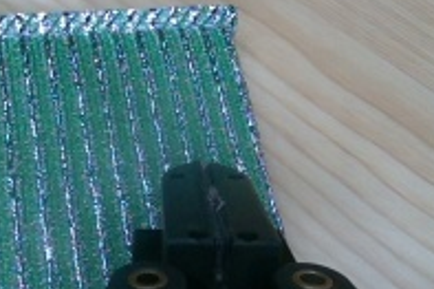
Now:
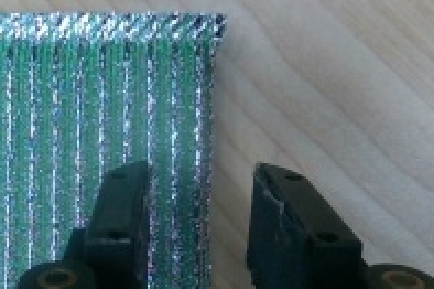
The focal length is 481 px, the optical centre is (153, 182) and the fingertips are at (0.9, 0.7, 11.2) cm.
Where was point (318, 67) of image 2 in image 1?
[358, 82]
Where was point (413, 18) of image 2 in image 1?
[417, 41]
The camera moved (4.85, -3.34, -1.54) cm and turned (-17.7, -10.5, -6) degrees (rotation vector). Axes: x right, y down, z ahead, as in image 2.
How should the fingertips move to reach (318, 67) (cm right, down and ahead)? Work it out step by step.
Same point in image 1: (358, 82)
Lens distortion: small
With the camera's turn undone = (358, 82) rotated by (17.7, 10.5, 6) degrees = (529, -78)
Disparity in x = 529 - 318 = 211 px
Pixels from centre = 529 - 153 = 376 px
Depth = (focal length * move right - pixels from centre * move ahead) / disparity = (481 * 4.85 - 376 * (-1.54)) / 211 = (2332.85 - (-579.04)) / 211 = 2911.89 / 211 = 13.8 cm
Right of the camera = (x - centre x) * depth / focal length = (318 - 153) * 13.8 / 481 = 4.7 cm
Down from the camera = (y - centre y) * depth / focal length = (67 - 182) * 13.8 / 481 = -3.3 cm
Offset = (right, down, depth) - fingertips = (4.7, -3.3, 13.8) - (0.9, 0.7, 11.2) = (3.8, -4.0, 2.6) cm
Between the fingers? no
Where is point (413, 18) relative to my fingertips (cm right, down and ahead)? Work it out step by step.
Same point in image 1: (417, 41)
Lens distortion: small
With the camera's turn undone = (417, 41) rotated by (17.7, 10.5, 6) degrees = (633, -135)
Disparity in x = 633 - 413 = 220 px
Pixels from centre = 633 - 153 = 480 px
Depth = (focal length * move right - pixels from centre * move ahead) / disparity = (481 * 4.85 - 480 * (-1.54)) / 220 = (2332.85 - (-739.2)) / 220 = 3072.05 / 220 = 14.0 cm
Right of the camera = (x - centre x) * depth / focal length = (413 - 153) * 14.0 / 481 = 7.6 cm
Down from the camera = (y - centre y) * depth / focal length = (18 - 182) * 14.0 / 481 = -4.8 cm
Offset = (right, down, depth) - fingertips = (7.6, -4.8, 14.0) - (0.9, 0.7, 11.2) = (6.7, -5.5, 2.8) cm
Between the fingers? no
